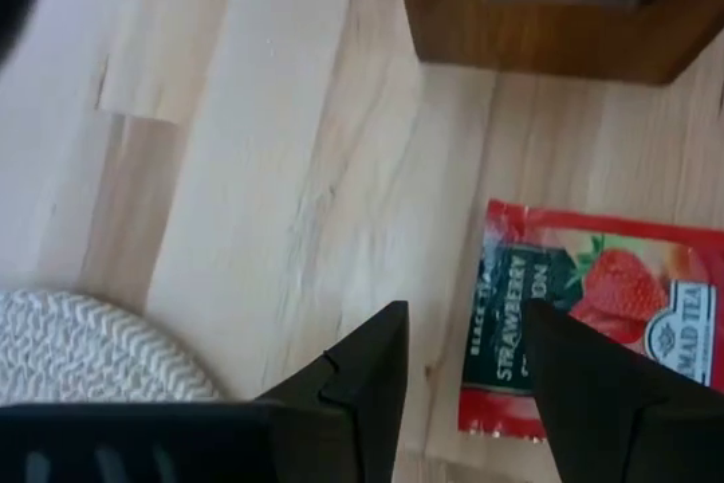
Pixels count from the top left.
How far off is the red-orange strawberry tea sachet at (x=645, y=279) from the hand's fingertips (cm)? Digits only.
5.4

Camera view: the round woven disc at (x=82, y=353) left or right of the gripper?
left

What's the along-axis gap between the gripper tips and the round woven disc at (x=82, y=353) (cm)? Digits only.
1.7

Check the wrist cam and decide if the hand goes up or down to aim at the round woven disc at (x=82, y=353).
down

